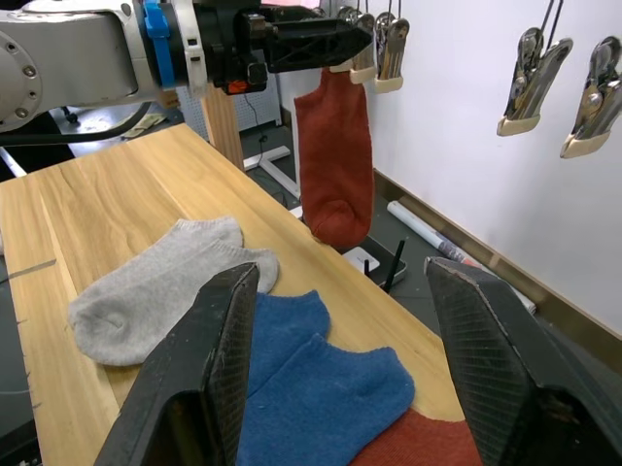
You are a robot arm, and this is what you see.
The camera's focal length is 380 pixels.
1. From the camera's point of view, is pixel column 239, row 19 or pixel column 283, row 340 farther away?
Pixel column 283, row 340
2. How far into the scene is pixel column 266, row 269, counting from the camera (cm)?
~37.5 cm
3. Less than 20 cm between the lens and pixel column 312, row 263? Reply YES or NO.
NO
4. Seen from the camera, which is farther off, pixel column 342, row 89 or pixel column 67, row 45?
Pixel column 342, row 89
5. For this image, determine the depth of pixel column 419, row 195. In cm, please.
~132.7 cm
